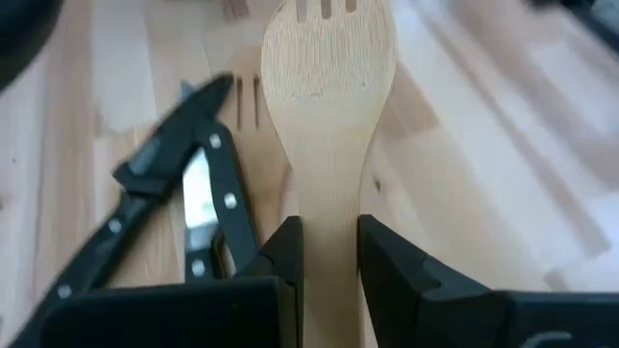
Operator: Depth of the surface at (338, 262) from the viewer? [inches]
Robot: approximately 3.9 inches
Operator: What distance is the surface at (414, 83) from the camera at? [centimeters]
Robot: approximately 22.2 centimeters
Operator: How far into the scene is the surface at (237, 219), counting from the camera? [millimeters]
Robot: approximately 168 millimeters
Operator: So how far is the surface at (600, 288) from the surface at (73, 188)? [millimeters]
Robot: approximately 303 millimeters
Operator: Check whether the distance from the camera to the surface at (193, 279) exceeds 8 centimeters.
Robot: yes
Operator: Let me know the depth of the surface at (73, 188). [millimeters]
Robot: approximately 196 millimeters
